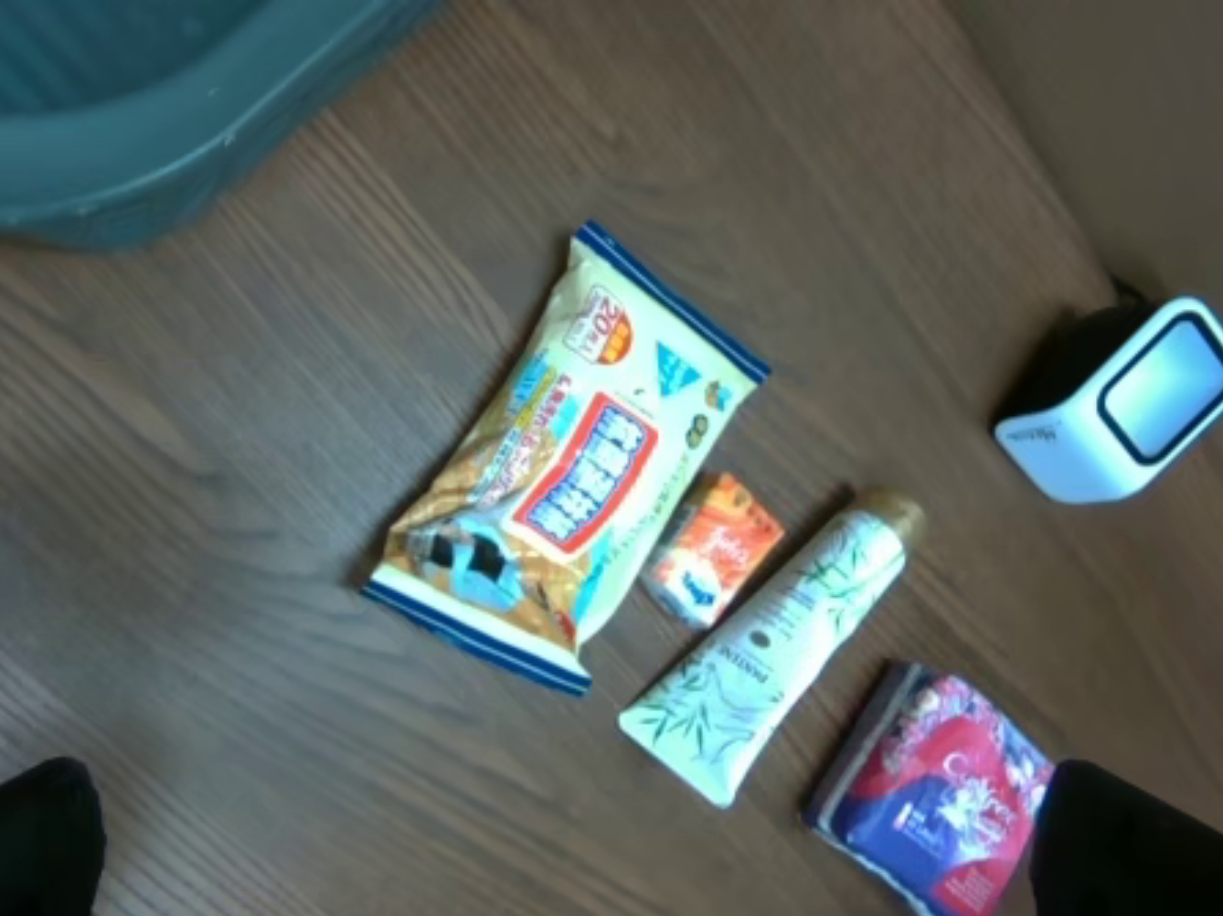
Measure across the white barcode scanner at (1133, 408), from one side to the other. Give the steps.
Physical size ≈ 10.9 cm
Opposite edges: (1062, 332), (1176, 454)
Size in pixels = √((1176 − 1062)² + (454 − 332)²) = 167 px
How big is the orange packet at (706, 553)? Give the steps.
Physical size ≈ 8.1 cm
Opposite edges: (664, 608), (751, 495)
Size in pixels = √((751 − 664)² + (608 − 495)²) = 143 px
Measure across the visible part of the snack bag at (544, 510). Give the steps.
Physical size ≈ 21.7 cm
Opposite edges: (466, 648), (670, 290)
Size in pixels = √((670 − 466)² + (648 − 290)²) = 412 px
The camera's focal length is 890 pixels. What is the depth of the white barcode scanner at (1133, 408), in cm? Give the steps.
Distance from the camera = focal length × physical size ÷ size in pixels = 890 × 10.9 ÷ 167 = 58.1 cm
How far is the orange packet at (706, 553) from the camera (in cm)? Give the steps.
Distance from the camera = focal length × physical size ÷ size in pixels = 890 × 8.1 ÷ 143 = 50.4 cm
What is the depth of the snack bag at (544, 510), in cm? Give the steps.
Distance from the camera = focal length × physical size ÷ size in pixels = 890 × 21.7 ÷ 412 = 46.9 cm
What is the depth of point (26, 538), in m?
0.394
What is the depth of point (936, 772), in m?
0.519
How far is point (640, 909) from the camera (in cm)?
51.7
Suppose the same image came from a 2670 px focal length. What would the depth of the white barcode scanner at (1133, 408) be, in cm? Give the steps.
Distance from the camera = focal length × physical size ÷ size in pixels = 2670 × 10.9 ÷ 167 = 174.3 cm
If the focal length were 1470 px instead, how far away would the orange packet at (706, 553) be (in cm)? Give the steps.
Distance from the camera = focal length × physical size ÷ size in pixels = 1470 × 8.1 ÷ 143 = 83.3 cm
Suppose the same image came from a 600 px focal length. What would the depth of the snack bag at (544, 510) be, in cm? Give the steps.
Distance from the camera = focal length × physical size ÷ size in pixels = 600 × 21.7 ÷ 412 = 31.6 cm
